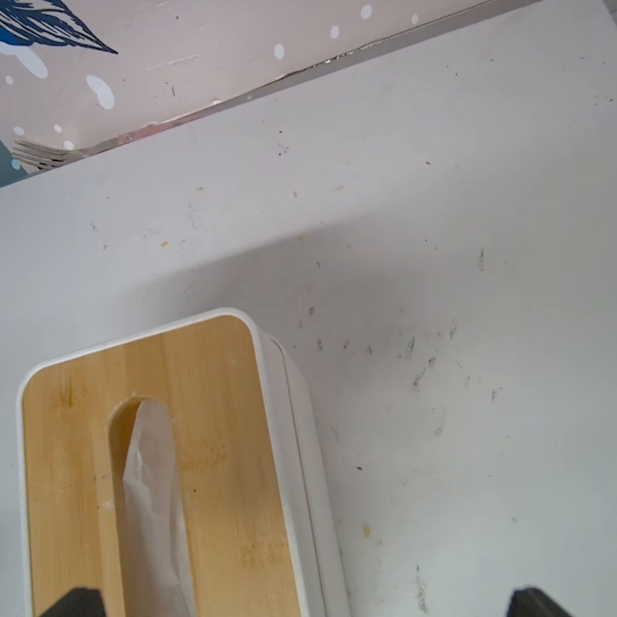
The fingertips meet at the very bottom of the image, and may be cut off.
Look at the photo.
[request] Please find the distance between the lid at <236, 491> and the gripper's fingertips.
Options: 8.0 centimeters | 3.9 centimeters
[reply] 8.0 centimeters
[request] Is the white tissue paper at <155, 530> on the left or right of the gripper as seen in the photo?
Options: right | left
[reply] left
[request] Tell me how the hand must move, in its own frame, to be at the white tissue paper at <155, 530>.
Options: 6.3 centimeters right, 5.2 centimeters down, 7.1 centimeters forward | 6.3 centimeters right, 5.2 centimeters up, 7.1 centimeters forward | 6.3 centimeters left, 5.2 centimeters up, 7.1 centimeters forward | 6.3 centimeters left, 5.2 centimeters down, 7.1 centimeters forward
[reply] 6.3 centimeters left, 5.2 centimeters down, 7.1 centimeters forward
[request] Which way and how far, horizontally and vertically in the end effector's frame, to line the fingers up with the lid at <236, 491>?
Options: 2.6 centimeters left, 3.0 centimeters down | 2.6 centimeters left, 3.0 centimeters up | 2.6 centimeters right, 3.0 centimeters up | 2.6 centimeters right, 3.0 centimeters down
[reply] 2.6 centimeters left, 3.0 centimeters down
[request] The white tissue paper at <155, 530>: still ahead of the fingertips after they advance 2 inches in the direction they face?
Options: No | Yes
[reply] Yes
